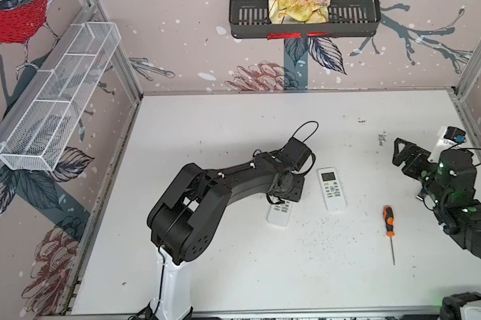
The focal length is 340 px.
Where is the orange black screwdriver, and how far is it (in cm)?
(388, 214), 91.3 cm
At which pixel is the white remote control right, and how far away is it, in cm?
(334, 199), 94.9 cm
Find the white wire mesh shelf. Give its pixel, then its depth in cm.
(38, 142), 70.7 cm
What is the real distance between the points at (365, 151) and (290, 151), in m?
0.374
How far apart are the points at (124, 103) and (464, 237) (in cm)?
112.5
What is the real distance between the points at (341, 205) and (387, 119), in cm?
37.6
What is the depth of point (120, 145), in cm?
115.3
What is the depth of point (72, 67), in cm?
86.9
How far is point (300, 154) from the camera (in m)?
0.804
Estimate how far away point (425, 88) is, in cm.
128.1
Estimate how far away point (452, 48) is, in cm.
114.6
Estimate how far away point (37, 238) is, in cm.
78.5
